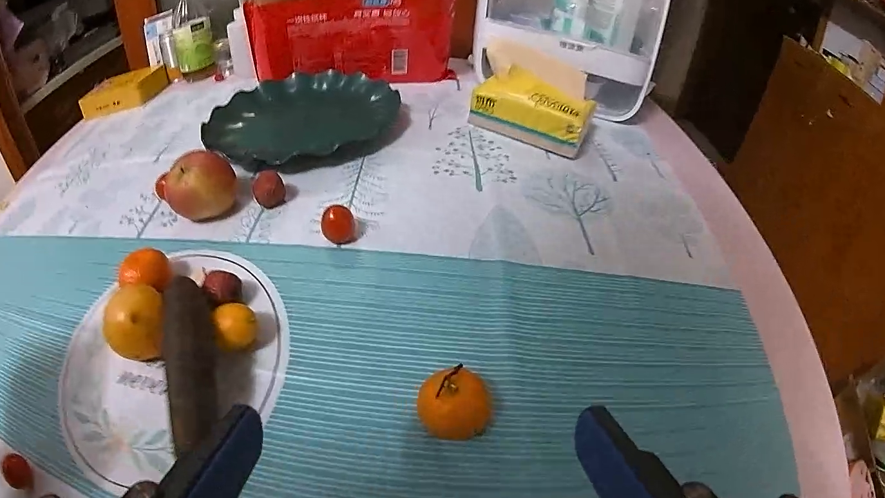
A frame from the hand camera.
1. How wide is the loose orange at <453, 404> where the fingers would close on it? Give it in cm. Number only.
4.0
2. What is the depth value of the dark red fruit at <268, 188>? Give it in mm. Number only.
316
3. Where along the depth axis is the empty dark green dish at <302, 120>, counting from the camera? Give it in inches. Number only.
17.1
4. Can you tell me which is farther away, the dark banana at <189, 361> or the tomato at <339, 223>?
tomato
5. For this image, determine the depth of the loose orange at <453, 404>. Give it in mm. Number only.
196
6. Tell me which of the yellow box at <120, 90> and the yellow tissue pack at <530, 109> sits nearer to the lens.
yellow tissue pack
